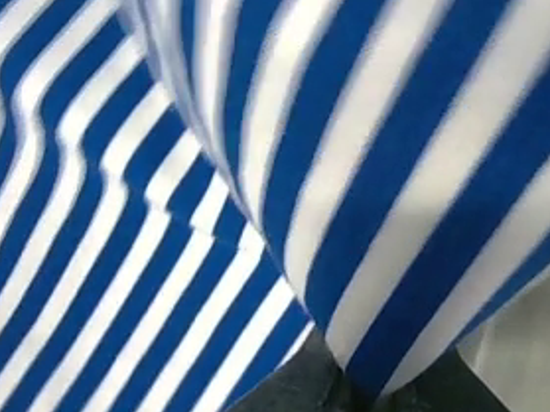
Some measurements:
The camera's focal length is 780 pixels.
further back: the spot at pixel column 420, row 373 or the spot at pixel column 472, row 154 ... the spot at pixel column 472, row 154
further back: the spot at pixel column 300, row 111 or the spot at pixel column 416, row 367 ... the spot at pixel column 300, row 111
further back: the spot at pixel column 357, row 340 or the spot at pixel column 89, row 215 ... the spot at pixel column 89, row 215
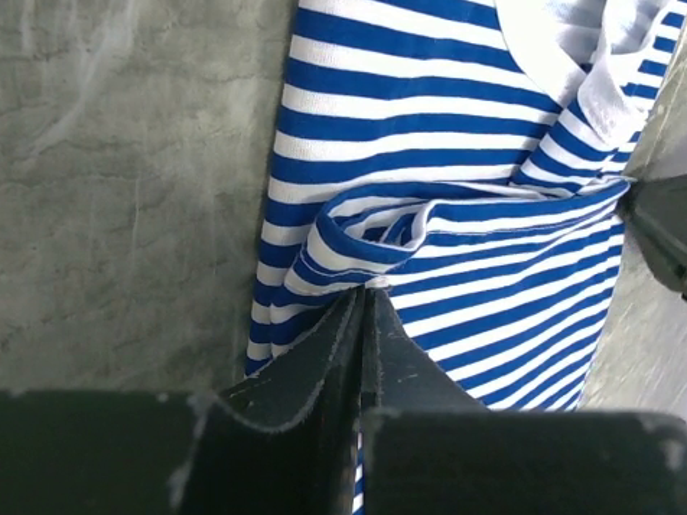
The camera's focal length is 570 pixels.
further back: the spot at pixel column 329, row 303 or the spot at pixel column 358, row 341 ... the spot at pixel column 329, row 303
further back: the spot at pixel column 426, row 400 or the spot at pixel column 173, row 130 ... the spot at pixel column 173, row 130
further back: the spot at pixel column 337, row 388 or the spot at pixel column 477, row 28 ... the spot at pixel column 477, row 28
